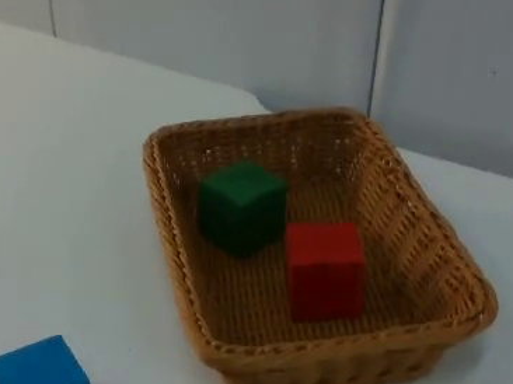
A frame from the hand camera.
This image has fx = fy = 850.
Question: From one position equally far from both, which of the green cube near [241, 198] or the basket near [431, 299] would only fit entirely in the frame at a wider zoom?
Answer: the basket

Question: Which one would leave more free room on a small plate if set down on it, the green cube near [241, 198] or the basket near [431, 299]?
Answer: the green cube

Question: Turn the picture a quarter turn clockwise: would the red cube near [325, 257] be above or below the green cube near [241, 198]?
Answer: below

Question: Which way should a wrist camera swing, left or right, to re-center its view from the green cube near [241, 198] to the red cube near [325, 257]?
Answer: right

